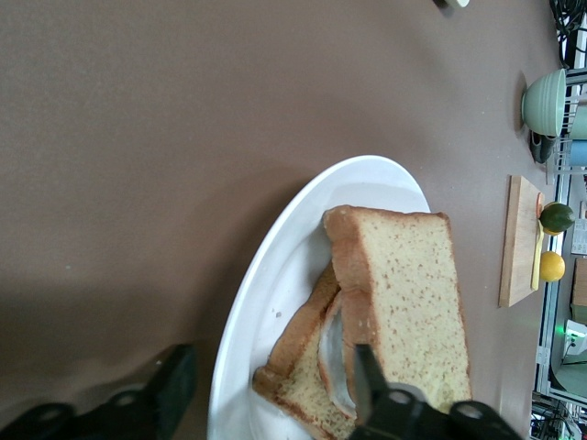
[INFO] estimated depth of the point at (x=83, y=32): 0.115 m
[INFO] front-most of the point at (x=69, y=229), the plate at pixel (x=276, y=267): The point at (x=69, y=229)
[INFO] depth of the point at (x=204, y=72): 0.149 m
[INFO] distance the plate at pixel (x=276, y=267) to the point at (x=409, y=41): 0.237 m
